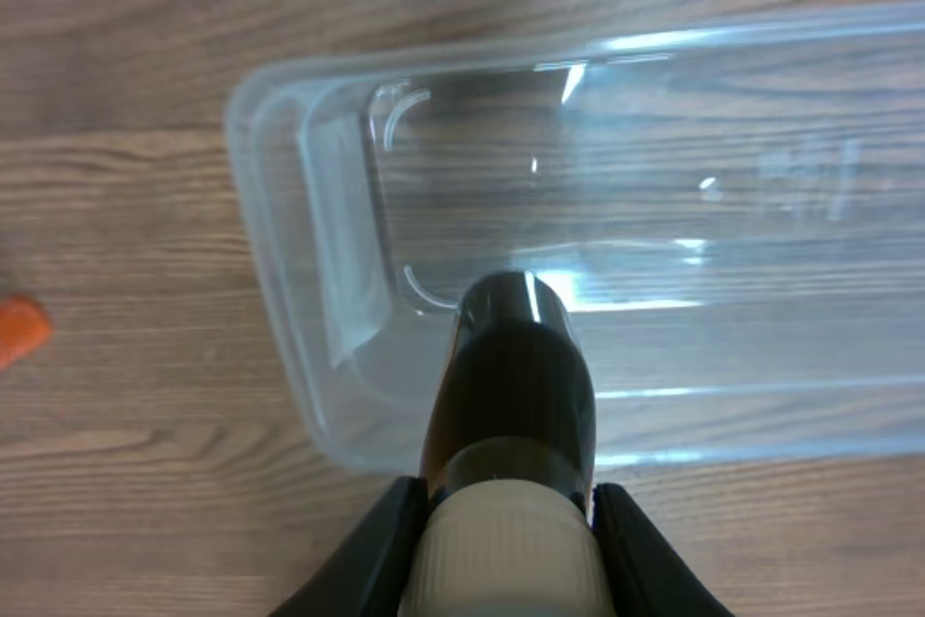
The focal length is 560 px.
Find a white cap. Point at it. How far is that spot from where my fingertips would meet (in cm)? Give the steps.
Where the fingertips would meet: at (501, 507), depth: about 9.5 cm
White cap: at (506, 563), depth: about 6.8 cm
Forward = object depth - fingertip depth = 6.8 - 9.5 = -2.7 cm
Right of the fingertips: about 0.1 cm
Down from the fingertips: about -0.3 cm
Straight-line distance = sqrt(forward^2 + right^2 + down^2) = sqrt((-2.7)^2 + 0.1^2 + (-0.3)^2) = 2.7 cm
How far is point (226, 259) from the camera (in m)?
0.27
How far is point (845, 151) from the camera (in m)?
0.24
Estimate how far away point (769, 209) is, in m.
0.25
